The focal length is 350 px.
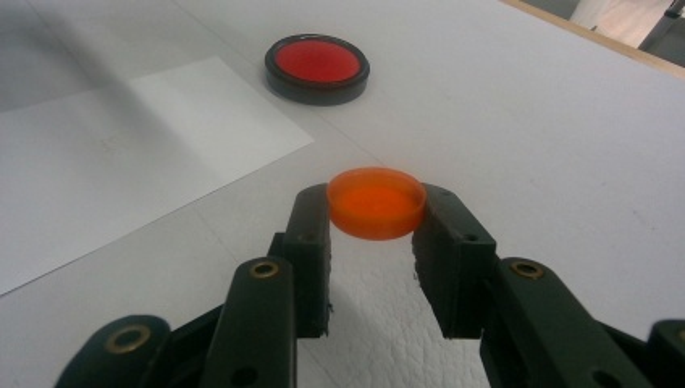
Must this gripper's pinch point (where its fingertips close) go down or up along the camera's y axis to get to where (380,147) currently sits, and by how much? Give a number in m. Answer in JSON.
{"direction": "up", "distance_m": 0.032}

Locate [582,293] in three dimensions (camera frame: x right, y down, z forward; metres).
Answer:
(0.105, 0.043, 0.152)

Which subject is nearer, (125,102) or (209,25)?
(125,102)

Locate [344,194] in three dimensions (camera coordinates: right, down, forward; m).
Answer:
(0.001, 0.000, 0.085)

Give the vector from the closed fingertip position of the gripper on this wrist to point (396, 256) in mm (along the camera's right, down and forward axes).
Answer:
(15, 21, 41)

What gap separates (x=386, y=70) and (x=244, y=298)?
231 millimetres

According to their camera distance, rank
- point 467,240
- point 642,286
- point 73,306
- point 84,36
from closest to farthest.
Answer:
point 467,240
point 73,306
point 642,286
point 84,36

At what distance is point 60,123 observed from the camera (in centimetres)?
18.1

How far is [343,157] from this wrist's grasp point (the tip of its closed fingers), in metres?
0.083

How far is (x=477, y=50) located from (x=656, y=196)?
16.8 centimetres

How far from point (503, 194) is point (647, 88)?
8.30 inches

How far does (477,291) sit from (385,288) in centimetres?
7.7

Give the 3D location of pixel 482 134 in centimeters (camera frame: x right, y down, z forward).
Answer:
(8.7, -3.6, 21.8)

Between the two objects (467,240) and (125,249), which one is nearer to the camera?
(467,240)

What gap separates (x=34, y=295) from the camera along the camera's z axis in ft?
0.409

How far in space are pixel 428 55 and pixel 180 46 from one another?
0.186 meters

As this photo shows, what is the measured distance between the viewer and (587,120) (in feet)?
0.798

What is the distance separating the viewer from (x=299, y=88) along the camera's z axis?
0.689 ft

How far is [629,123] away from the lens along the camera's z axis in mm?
247

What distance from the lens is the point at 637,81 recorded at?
290 millimetres

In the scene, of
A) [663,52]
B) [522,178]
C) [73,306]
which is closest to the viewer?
[73,306]

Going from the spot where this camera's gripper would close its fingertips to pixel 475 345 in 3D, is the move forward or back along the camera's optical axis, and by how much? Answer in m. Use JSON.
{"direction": "forward", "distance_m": 0.019}

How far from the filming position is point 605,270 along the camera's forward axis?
0.161 metres

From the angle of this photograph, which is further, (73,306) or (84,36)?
(84,36)

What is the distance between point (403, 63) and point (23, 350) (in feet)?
0.852

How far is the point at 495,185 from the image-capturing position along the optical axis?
7.47 inches

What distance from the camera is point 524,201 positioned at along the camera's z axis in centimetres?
18.4
